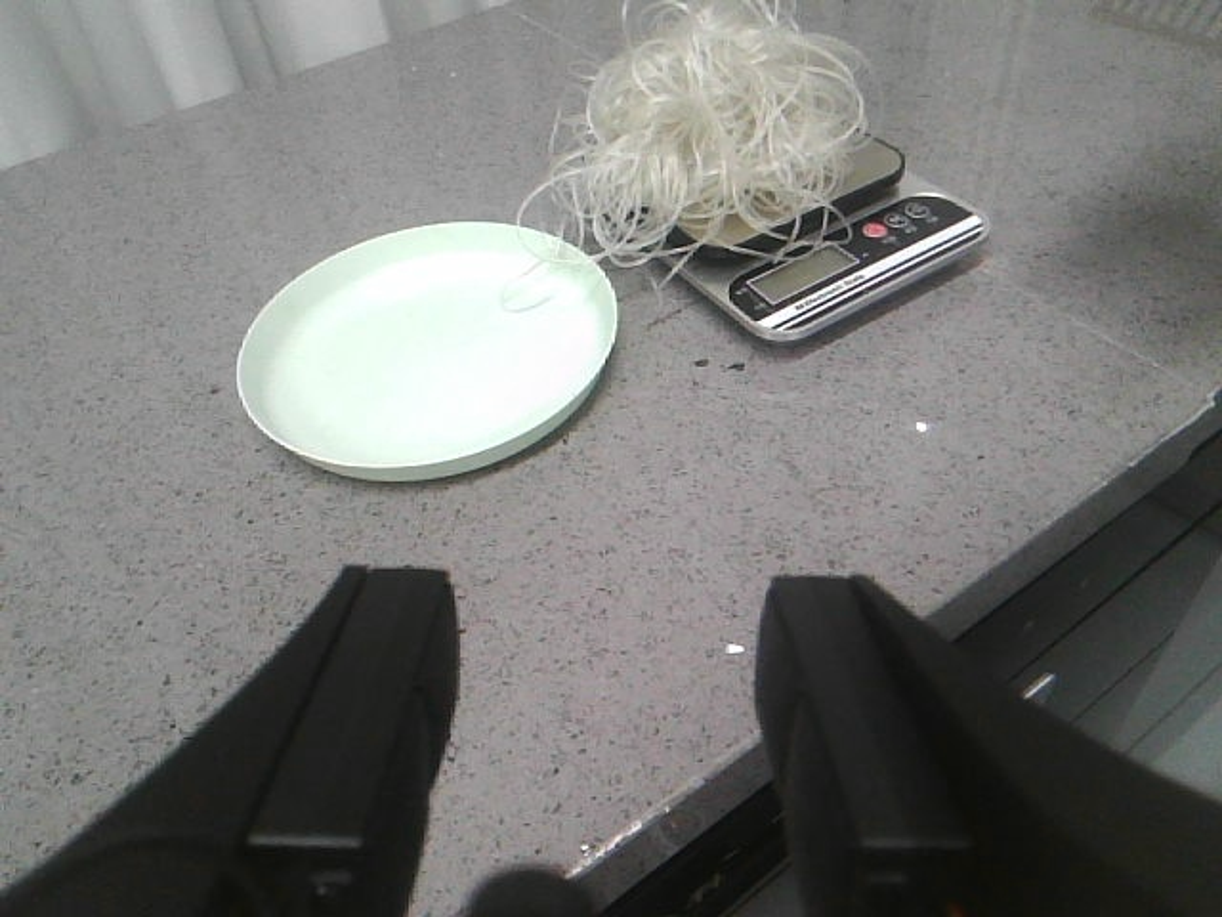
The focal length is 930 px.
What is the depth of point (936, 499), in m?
0.38
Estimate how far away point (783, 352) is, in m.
0.45
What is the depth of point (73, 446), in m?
0.45
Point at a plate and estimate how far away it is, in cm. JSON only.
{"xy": [430, 344], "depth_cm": 46.8}
